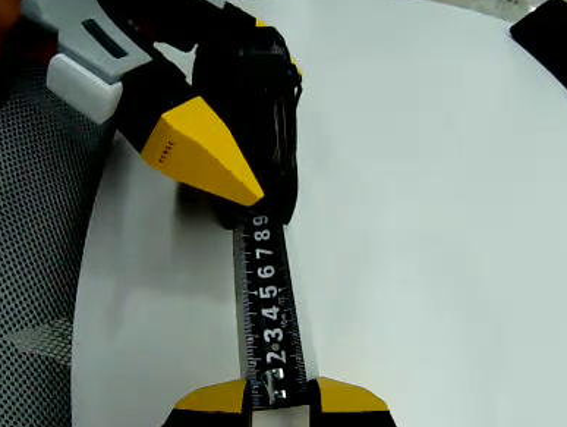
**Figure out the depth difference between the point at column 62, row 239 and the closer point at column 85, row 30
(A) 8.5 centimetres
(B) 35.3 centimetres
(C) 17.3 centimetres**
(A)

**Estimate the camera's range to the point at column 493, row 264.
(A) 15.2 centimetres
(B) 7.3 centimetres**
(A)

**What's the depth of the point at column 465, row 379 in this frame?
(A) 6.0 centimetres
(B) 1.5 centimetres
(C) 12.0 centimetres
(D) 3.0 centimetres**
(C)

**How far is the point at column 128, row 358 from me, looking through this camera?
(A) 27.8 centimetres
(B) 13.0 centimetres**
(B)

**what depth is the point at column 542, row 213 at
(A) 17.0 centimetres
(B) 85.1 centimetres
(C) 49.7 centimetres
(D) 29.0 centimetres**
(A)

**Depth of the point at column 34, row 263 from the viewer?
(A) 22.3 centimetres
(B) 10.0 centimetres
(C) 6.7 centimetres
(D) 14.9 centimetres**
(D)

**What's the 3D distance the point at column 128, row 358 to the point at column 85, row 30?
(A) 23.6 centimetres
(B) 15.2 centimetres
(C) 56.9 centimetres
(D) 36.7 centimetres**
(B)

